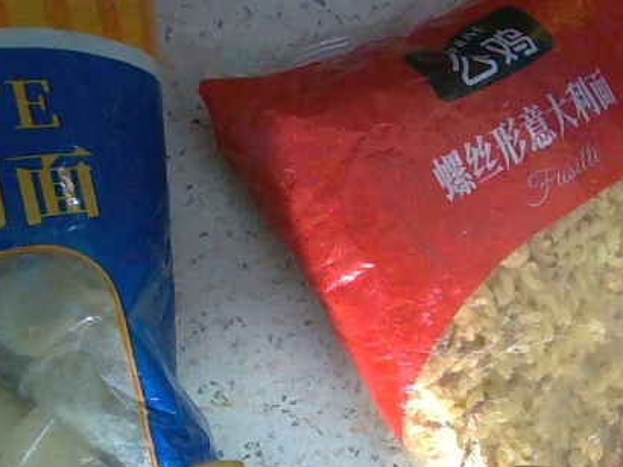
[request] What distance is point <22, 216> from the camera at?
[reply] 12.8 centimeters.
[request] Of the blue bag at pixel <18, 295> and point <573, 125>, which lies nearer to the camera?
[reply] The blue bag at pixel <18, 295>.
[request] Say the depth of the red bag at pixel <521, 265>.
[reply] 18.1 centimeters.
[request] the camera and point <327, 233> less than 24 centimeters apart?
[reply] Yes.
[request] Now determine: point <0, 23> or point <274, 251>, which is farther from the camera?
[reply] Point <274, 251>.
[request] Which has more distance from the camera: point <348, 40> or point <11, 186>?
[reply] Point <348, 40>.
[request] I need the actual distance from the red bag at pixel <521, 265> to the blue bag at pixel <18, 295>, not the on-screen one.
[reply] 13.8 centimeters.
